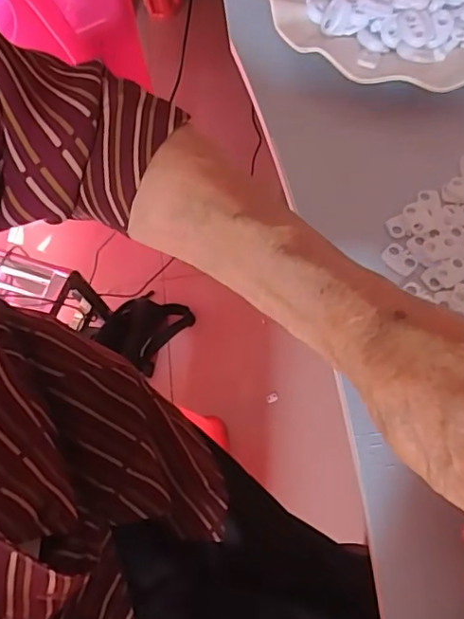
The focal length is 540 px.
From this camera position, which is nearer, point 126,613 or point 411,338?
point 411,338

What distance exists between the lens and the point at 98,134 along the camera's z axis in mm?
265

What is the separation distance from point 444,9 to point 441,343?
226mm

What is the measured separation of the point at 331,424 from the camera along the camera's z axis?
0.934 metres

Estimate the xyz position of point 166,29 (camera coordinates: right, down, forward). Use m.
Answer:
(-0.173, -0.763, 1.456)

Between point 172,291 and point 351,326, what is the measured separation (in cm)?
91.8

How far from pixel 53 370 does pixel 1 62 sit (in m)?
0.196

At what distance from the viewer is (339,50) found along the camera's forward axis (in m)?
0.302

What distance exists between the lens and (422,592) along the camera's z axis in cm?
22.2

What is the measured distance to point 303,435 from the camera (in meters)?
0.945

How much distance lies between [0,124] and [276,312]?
14.8 cm

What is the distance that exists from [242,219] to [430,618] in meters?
0.177

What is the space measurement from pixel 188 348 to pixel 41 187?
0.797 meters

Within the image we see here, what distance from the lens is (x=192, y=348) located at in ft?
3.440

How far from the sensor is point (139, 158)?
255mm

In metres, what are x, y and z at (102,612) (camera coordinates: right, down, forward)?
(-0.077, 0.185, 0.351)

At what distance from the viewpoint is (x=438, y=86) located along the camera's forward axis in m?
0.286

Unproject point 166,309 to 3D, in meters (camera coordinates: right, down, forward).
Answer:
(-0.122, -0.003, 1.062)

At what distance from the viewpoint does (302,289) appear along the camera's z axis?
0.207 meters
